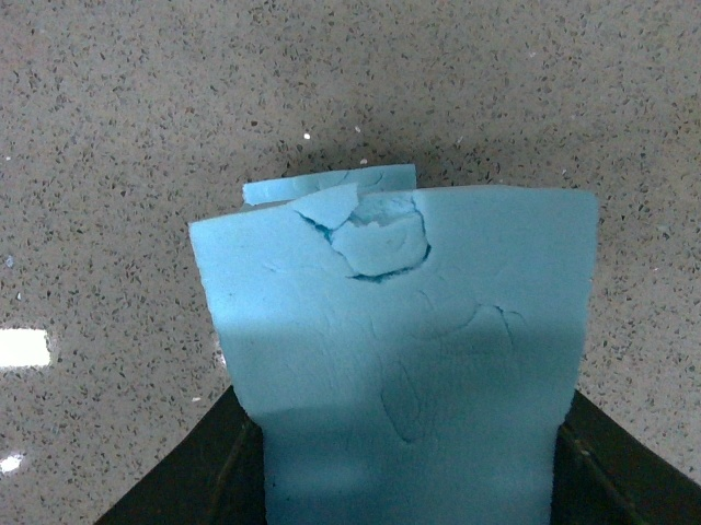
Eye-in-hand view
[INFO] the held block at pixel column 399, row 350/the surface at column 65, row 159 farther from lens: surface at column 65, row 159
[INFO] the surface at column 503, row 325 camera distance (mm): 66
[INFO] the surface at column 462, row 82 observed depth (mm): 201
